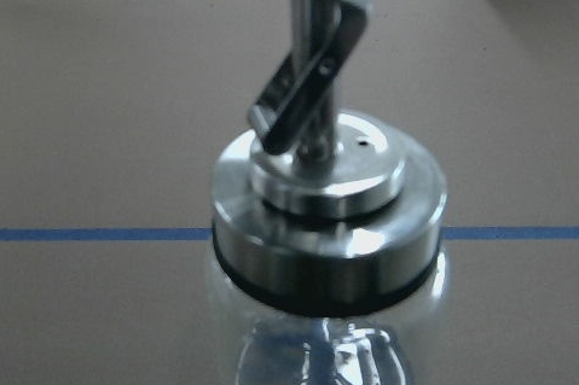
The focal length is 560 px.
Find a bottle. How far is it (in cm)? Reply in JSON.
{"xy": [324, 284], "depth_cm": 10.8}
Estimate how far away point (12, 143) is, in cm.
42.2
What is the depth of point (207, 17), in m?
0.596
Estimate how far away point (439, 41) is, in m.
0.538
